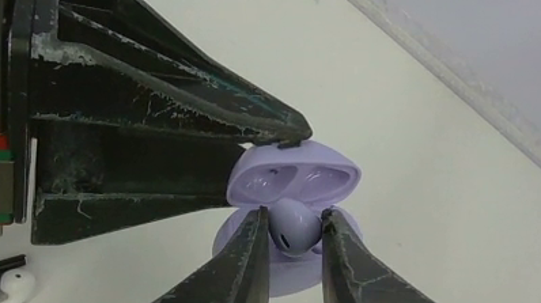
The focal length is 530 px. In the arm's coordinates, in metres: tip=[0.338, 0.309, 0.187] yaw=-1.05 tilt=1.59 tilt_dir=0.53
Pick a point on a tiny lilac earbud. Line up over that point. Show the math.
Tiny lilac earbud: pixel (295, 226)
Going straight down, the gripper lands at: (294, 221)
Offset right in the picture ≈ 0.001 m
Offset up in the picture ≈ 0.000 m
Picture right, in the arm's axes = (cos(yaw), sin(yaw)) = (cos(-1.05), sin(-1.05)) = (0.498, -0.867)
Picture up, in the arm's axes = (-sin(yaw), cos(yaw)) = (0.867, 0.498)
Move = offset right × picture right + offset up × picture up = 0.001 × (0.498, -0.867) + 0.000 × (0.867, 0.498) = (0.000, -0.001) m
New position = tip + move = (0.338, 0.309) + (0.000, -0.001) = (0.338, 0.308) m
Length of the move = √(0.000² + (-0.001)²) = 0.001 m
Lined up to begin with (within 0.02 m)? 0.001 < 0.02, so yes
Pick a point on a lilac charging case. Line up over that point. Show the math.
Lilac charging case: pixel (310, 174)
Going straight down, the gripper lands at: (294, 221)
Offset right in the picture ≈ 0.006 m
Offset up in the picture ≈ 0.019 m
Picture right, in the arm's axes = (cos(yaw), sin(yaw)) = (cos(-1.05), sin(-1.05)) = (0.498, -0.867)
Picture up, in the arm's axes = (-sin(yaw), cos(yaw)) = (0.867, 0.498)
Move = offset right × picture right + offset up × picture up = 0.006 × (0.498, -0.867) + 0.019 × (0.867, 0.498) = (0.019, 0.004) m
New position = tip + move = (0.338, 0.309) + (0.019, 0.004) = (0.357, 0.313) m
Length of the move = √(0.019² + 0.004²) = 0.019 m
Lined up to begin with (within 0.02 m)? 0.019 < 0.02, so yes
